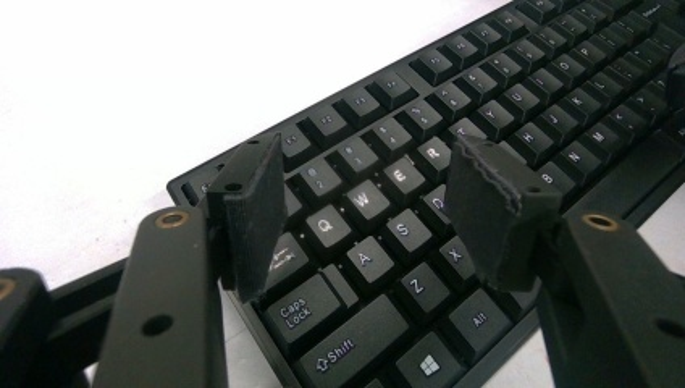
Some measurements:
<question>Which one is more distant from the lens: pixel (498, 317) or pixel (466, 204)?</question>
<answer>Pixel (498, 317) is deeper.</answer>
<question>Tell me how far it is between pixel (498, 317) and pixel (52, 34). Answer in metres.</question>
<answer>I get 0.272 m.</answer>
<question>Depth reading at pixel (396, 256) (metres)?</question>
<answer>Somewhere near 0.131 m.</answer>
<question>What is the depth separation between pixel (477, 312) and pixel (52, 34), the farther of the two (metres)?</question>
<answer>It's 0.081 m deeper.</answer>
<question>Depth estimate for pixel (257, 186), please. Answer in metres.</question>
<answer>Looks like 0.084 m.</answer>
